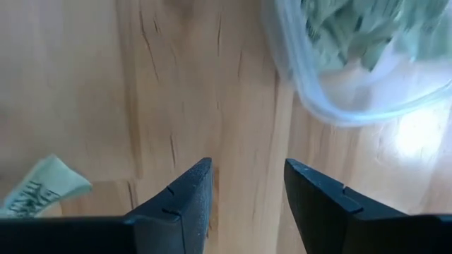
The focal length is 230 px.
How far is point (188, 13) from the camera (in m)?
0.113
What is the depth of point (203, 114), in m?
0.128
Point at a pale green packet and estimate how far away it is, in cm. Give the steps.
Position in the image: (52, 183)
Edges: (31, 170), (48, 206)
Size in the image = √((48 − 31)² + (206 − 170)²) = 40 px
True size ≈ 2.0 cm
Depth = focal length × true size ÷ size in the image = 230 × 2.0 ÷ 40 = 11.5 cm
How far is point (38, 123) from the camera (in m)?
0.111
